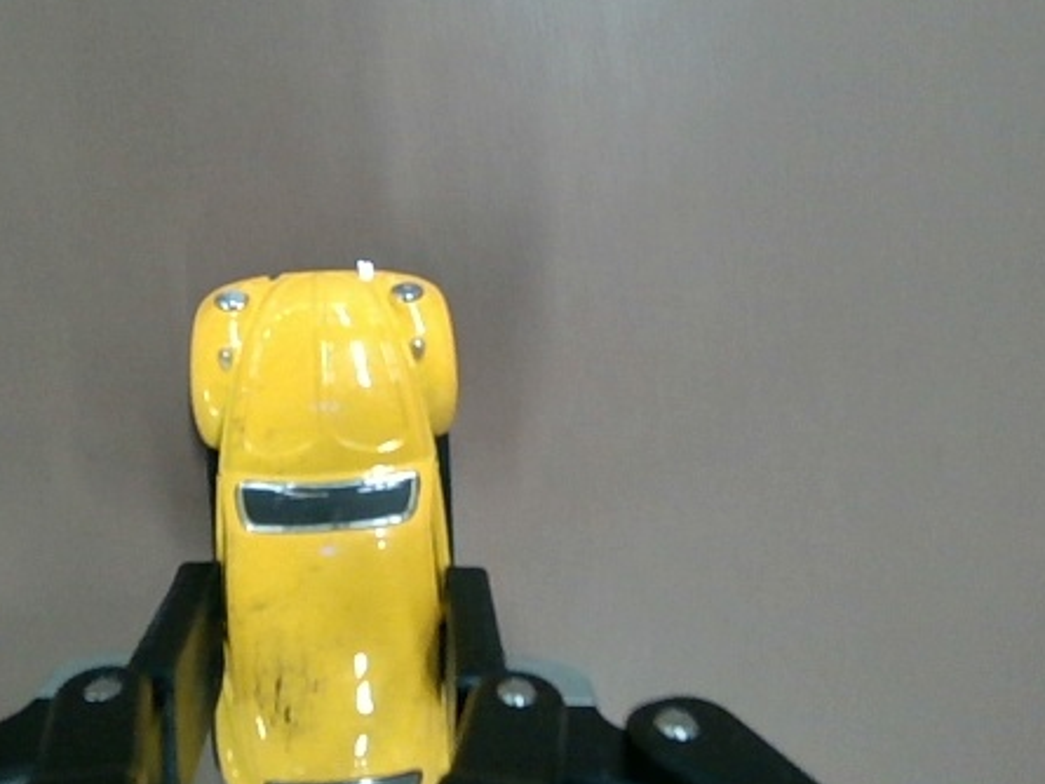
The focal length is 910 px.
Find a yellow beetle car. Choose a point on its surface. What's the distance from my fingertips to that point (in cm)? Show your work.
Where the fingertips would meet: at (338, 618), depth ≈ 16.4 cm
Yellow beetle car: at (322, 372), depth ≈ 15.0 cm
Ahead = object depth - fingertip depth = 15.0 - 16.4 = -1.4 cm
Right of the fingertips ≈ -0.2 cm
Down from the fingertips ≈ -4.6 cm
Total distance = sqrt(ahead^2 + right^2 + down^2) = sqrt((-1.4)^2 + (-0.2)^2 + (-4.6)^2) = 4.8 cm
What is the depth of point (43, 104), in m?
0.17
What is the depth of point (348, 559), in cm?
14.4
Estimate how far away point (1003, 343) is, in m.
0.18
